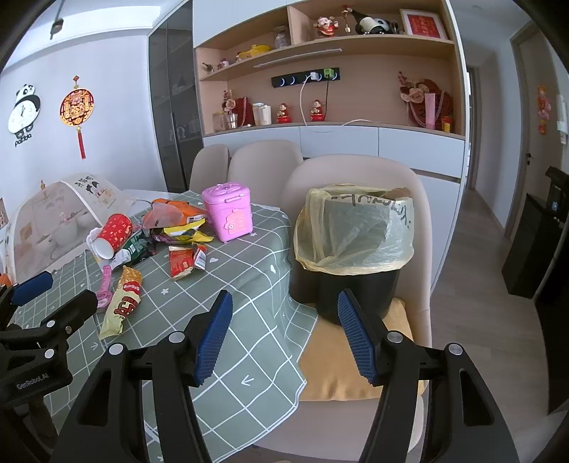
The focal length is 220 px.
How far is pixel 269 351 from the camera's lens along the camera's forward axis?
0.257 m

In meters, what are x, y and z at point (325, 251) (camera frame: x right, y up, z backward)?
(0.070, -0.021, -0.378)

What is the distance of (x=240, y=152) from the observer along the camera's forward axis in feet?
3.441

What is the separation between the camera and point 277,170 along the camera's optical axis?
1044 millimetres

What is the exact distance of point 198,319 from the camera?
0.291 ft

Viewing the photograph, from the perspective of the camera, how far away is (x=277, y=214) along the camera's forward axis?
49.1 centimetres

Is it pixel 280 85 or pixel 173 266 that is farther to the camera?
pixel 280 85

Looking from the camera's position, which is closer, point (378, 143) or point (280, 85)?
point (378, 143)

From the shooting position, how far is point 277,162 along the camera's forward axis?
1036 millimetres

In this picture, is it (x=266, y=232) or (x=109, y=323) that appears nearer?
(x=109, y=323)

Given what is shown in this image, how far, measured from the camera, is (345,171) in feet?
1.690

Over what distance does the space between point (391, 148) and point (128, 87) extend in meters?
2.337

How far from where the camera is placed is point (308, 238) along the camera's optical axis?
41.0cm

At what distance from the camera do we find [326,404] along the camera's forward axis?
378 millimetres

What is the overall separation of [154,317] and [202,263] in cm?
11.5

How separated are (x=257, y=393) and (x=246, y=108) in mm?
1702

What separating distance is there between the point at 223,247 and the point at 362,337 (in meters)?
0.341

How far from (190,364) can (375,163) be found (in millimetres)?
552

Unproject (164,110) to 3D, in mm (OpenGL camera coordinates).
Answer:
(-1115, 1190, -1556)

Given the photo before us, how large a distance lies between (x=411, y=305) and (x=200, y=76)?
1.830m

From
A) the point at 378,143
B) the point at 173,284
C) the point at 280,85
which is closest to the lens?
the point at 173,284

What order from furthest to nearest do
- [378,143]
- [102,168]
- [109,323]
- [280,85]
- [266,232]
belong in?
[102,168] → [280,85] → [378,143] → [266,232] → [109,323]

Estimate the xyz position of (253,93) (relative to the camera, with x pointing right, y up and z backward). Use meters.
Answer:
(-0.238, 1.084, -1.368)
